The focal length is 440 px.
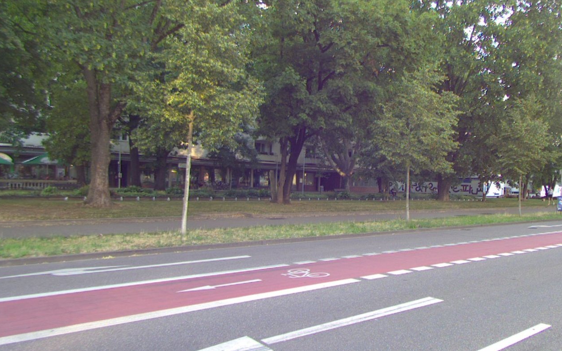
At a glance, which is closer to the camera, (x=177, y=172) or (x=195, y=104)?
(x=195, y=104)

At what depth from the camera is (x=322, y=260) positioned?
30.2 feet

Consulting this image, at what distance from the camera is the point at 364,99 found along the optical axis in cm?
1897

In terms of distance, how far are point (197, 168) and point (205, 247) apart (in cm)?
4953

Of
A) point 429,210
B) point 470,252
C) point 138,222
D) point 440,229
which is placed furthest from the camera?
point 429,210

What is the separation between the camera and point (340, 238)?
13.7 meters

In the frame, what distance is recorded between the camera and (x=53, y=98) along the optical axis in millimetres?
19023

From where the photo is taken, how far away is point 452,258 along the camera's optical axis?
380 inches

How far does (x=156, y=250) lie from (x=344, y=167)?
44.0 meters

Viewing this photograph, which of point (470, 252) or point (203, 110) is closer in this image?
point (470, 252)

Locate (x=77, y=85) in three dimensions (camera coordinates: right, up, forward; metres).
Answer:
(-10.41, 4.42, 23.64)

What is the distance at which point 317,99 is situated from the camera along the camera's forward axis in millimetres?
17841

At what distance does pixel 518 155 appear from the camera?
24598mm

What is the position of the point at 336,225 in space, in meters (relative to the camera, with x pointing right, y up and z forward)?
(2.04, -1.78, 15.99)

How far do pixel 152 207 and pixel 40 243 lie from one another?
816cm

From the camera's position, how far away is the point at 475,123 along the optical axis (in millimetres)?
26715

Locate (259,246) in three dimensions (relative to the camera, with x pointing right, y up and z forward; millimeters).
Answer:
(-538, -1800, 11583)

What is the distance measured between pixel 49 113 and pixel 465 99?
2179 cm

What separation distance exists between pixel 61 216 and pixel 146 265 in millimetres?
8159

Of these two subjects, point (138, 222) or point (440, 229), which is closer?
point (138, 222)

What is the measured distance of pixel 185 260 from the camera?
9.43 m

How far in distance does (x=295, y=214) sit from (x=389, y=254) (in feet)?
33.8

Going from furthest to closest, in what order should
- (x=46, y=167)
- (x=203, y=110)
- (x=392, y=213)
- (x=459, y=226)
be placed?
1. (x=46, y=167)
2. (x=392, y=213)
3. (x=459, y=226)
4. (x=203, y=110)
